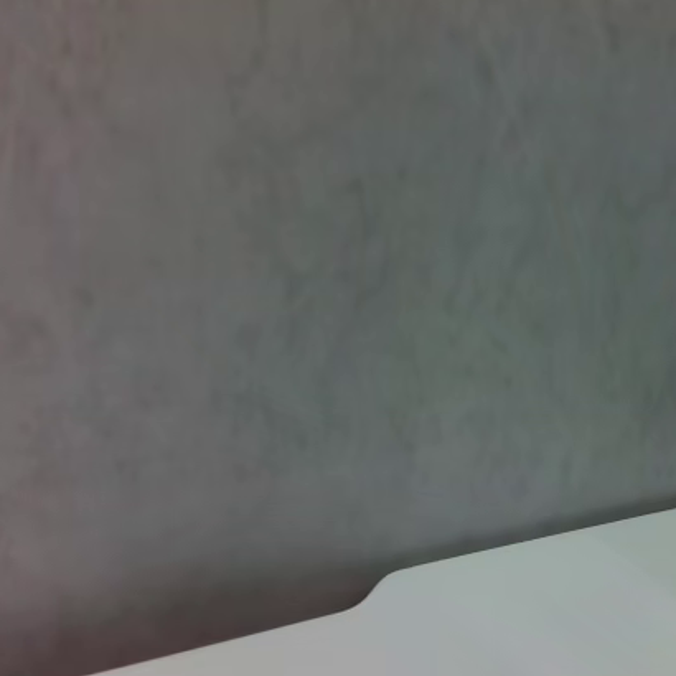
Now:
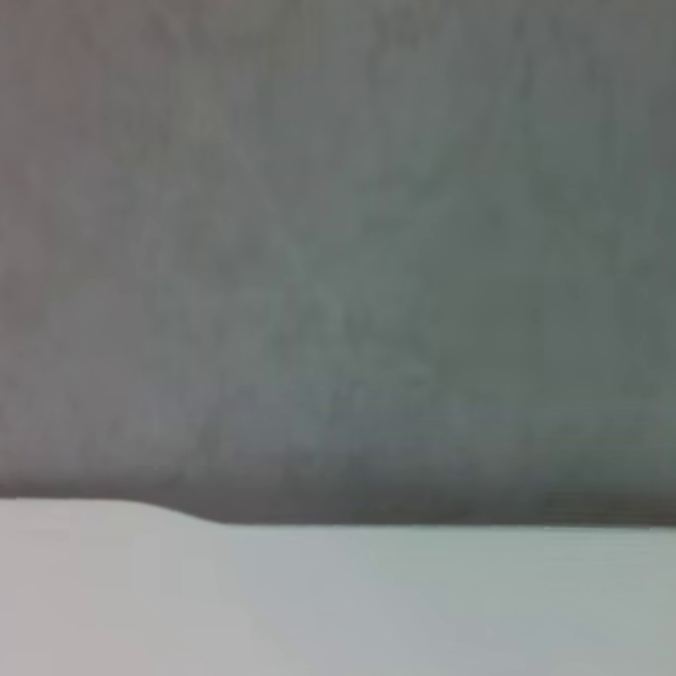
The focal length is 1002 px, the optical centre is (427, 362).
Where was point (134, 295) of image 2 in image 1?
out of view
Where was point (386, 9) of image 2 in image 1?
out of view
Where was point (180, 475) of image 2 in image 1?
out of view
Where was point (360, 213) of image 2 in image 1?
out of view
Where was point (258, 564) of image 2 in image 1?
out of view
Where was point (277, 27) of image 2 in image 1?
out of view
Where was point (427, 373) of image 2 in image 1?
out of view
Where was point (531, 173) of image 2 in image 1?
[65, 272]
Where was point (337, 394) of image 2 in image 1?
out of view
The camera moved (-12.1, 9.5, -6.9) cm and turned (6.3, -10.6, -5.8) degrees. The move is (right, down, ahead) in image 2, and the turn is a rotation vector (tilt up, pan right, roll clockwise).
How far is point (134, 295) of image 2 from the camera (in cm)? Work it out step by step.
In image 1: out of view, so can't triangulate
Estimated depth ≈ 45.9 cm
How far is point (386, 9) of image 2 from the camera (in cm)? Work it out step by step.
In image 1: out of view, so can't triangulate
Estimated depth ≈ 45.1 cm
